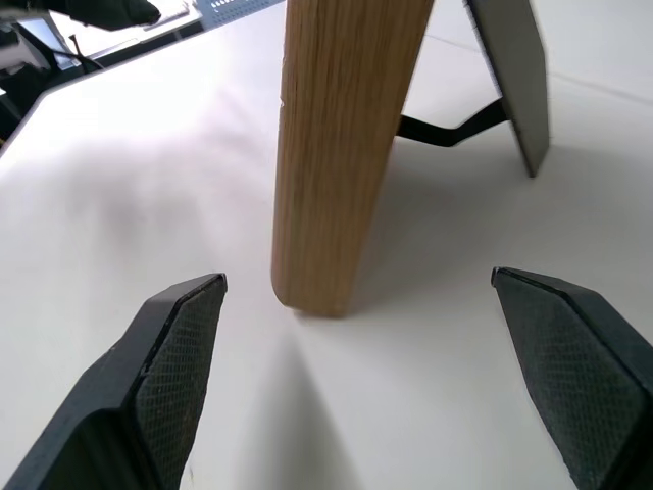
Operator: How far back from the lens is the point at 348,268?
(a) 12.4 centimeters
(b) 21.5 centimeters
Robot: a
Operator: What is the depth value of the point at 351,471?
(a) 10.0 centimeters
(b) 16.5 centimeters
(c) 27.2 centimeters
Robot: a
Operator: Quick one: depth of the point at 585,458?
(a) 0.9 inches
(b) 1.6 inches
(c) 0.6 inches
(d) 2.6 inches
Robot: d
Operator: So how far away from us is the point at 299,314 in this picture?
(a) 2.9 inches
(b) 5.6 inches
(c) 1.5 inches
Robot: b
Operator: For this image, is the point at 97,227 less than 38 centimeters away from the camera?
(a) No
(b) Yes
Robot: b
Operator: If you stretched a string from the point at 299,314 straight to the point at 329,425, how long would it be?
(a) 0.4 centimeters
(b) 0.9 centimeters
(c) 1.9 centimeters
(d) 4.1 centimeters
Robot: d
